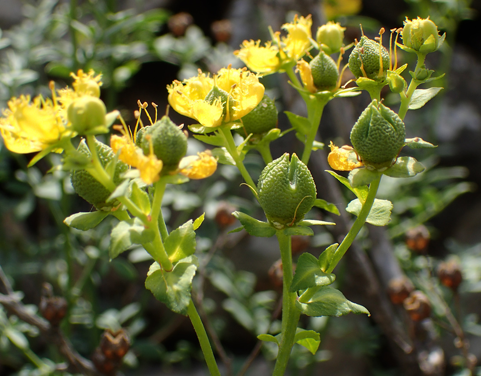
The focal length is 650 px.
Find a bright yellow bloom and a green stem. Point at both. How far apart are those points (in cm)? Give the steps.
Bright yellow bloom: at (217, 106), depth ≈ 9.0 cm
Green stem: at (286, 307), depth ≈ 9.1 cm
Gap across the image ≈ 3.0 cm
Depth gap = 9.1 - 9.0 = 0.1 cm
Straight-line distance = sqrt(gap across the image^2 + depth gap^2) = sqrt(3.0^2 + 0.1^2) = 3.0 cm
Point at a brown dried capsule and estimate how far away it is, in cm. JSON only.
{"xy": [52, 305], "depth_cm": 11.8}
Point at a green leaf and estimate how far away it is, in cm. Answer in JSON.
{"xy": [329, 304], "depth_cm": 8.7}
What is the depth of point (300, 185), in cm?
8.6
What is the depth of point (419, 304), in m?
0.131
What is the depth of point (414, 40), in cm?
9.1
